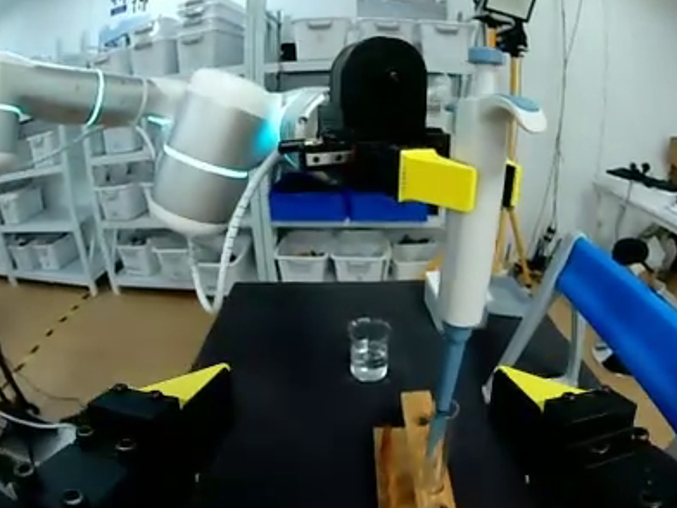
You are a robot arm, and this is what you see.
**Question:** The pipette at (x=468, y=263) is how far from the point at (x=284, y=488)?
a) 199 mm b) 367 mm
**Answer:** b

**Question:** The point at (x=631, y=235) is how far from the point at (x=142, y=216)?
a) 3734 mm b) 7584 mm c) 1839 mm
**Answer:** a

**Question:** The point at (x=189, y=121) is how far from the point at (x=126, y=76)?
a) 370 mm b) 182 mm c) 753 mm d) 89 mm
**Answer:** a

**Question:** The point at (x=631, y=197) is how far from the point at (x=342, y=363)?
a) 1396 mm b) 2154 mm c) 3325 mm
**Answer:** b

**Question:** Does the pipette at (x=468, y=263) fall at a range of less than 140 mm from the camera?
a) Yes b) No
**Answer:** b

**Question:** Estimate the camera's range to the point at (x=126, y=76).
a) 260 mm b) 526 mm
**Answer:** b

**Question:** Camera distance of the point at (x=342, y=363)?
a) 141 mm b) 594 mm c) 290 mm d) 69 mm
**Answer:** b

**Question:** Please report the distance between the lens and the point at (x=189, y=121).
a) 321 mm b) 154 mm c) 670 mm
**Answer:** a

